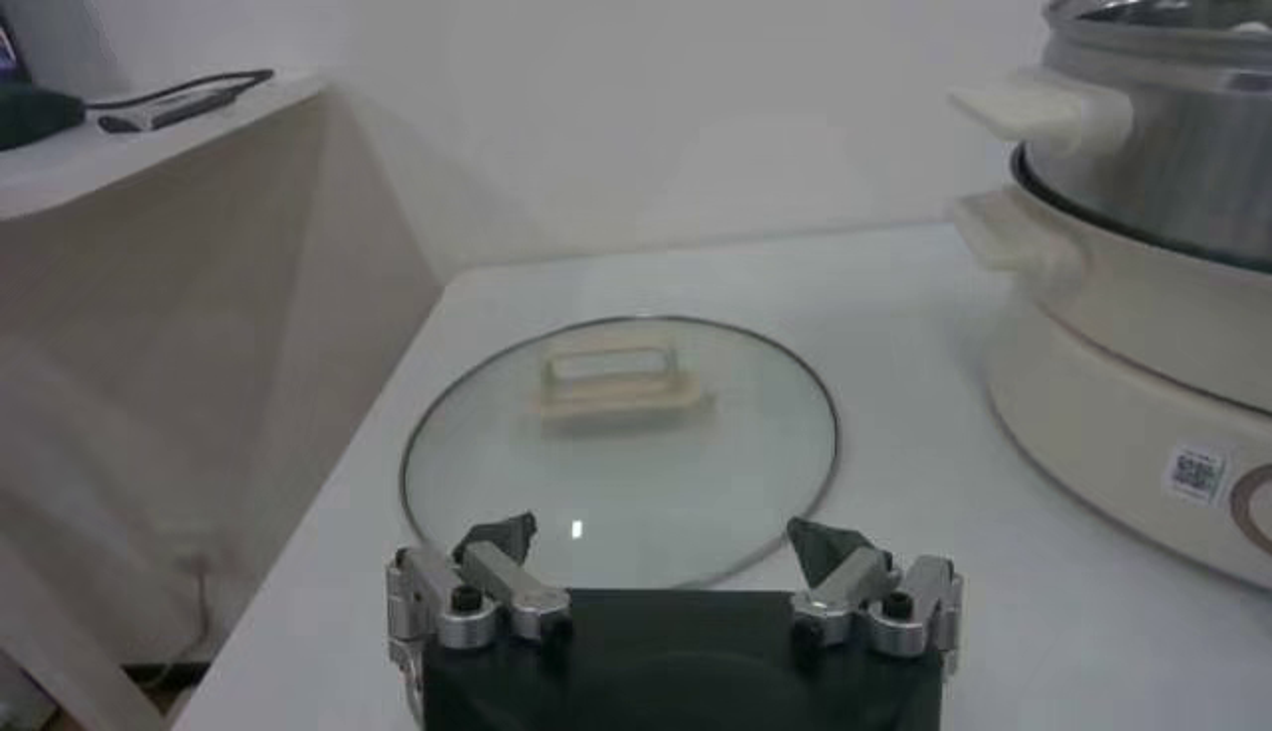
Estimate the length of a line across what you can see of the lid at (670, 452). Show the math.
Physical size ~ 27.7 cm
Edge pixels: (406, 452), (837, 452)
Apparent size = 837 - 406 = 431 px
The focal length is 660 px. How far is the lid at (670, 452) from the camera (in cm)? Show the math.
Distance = focal length * physical size / apparent size = 660 * 27.7 / 431 = 42.4 cm
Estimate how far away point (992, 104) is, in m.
0.279
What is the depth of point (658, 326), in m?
0.526
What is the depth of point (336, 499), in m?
0.408
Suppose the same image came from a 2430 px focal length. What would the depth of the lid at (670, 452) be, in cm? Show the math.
Distance = focal length * physical size / apparent size = 2430 * 27.7 / 431 = 156.2 cm
